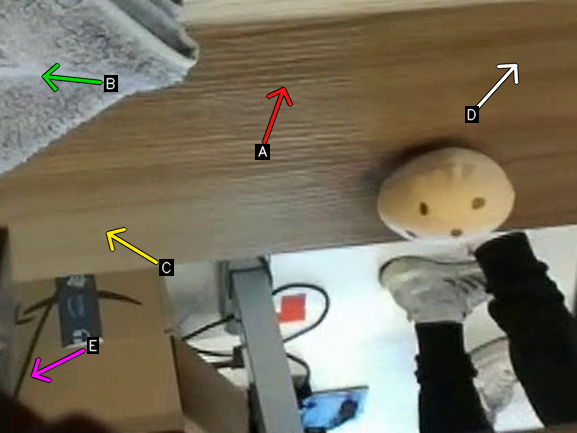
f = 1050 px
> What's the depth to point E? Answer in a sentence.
In this image, the depth of point E is roughly 153.7 centimeters.
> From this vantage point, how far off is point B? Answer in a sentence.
From the lens, point B is about 31.8 centimeters away.
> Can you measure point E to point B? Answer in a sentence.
Point E and point B are 128.7 centimeters apart.
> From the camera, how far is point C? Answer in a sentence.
From the lens, point C is about 44.4 centimeters away.
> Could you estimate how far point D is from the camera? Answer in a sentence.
The distance between the camera and point D comes out to 40.3 centimeters.
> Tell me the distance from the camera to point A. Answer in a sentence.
The distance between the lens and point A is 38.9 centimeters.
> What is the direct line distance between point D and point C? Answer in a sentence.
Measured in 3D, the distance from point D to point C is 17.6 centimeters.
